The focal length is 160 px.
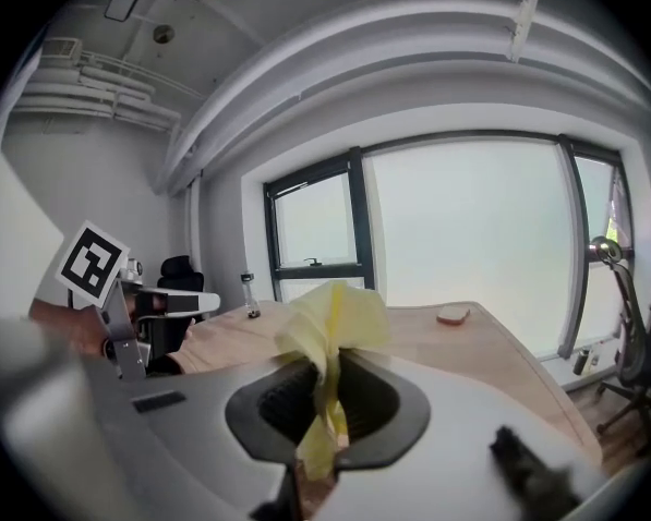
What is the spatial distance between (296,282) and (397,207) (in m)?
1.06

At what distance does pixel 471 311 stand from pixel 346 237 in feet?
3.14

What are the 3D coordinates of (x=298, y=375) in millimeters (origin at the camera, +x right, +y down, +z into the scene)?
(-14, 56, 69)

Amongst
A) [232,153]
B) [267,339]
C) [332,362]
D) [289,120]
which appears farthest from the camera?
[232,153]

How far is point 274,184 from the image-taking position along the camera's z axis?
59.82 inches

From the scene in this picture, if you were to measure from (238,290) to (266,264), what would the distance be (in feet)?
1.19

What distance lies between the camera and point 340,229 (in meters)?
1.29

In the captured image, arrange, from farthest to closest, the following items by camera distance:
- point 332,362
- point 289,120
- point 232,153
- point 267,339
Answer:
point 232,153, point 289,120, point 267,339, point 332,362

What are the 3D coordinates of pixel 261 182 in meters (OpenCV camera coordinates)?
(-0.641, -0.777, 1.508)

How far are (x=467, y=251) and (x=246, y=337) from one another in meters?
1.31

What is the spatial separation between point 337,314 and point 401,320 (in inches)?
23.64

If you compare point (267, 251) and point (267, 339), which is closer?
point (267, 339)

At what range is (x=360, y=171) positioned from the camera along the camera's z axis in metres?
1.09

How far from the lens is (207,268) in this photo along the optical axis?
1601 mm

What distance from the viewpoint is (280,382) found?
5.9 cm

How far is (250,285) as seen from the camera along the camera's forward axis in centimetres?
82.9

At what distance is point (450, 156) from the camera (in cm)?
85.5

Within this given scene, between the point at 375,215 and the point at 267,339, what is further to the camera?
the point at 375,215

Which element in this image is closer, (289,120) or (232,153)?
(289,120)

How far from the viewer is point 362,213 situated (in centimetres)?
110.4

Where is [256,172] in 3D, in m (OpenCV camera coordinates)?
(-0.600, -0.767, 1.294)

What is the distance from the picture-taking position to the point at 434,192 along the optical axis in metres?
0.94

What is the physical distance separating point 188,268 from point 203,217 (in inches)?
25.22
